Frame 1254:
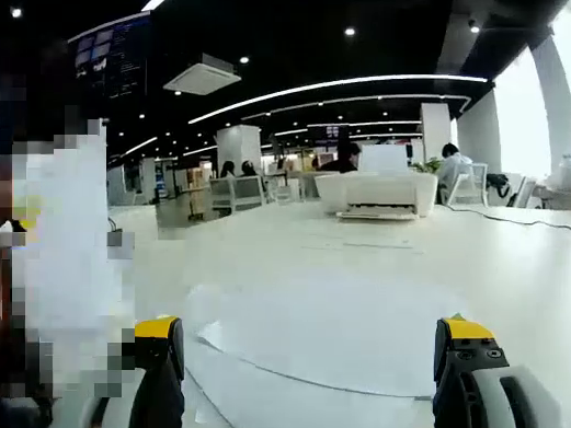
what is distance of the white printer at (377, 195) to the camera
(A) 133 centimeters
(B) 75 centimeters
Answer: B
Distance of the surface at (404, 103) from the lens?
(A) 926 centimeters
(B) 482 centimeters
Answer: B
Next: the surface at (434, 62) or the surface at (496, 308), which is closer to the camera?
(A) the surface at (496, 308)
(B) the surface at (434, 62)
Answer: A
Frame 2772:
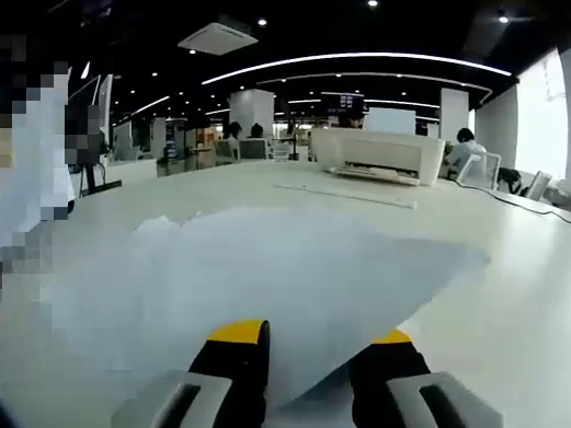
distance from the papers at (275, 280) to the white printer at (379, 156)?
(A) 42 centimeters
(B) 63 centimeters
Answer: B
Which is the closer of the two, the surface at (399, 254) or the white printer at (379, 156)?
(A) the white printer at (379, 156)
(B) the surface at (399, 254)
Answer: B
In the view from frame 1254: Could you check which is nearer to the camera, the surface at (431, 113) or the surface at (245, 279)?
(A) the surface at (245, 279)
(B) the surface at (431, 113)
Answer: A
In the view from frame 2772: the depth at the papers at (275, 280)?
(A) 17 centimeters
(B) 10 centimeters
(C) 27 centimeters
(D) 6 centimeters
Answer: A
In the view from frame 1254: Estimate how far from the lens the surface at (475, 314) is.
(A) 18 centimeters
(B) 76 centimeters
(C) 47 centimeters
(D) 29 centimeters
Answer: A
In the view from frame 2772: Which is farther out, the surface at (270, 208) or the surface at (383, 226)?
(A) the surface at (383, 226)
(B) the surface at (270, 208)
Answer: B
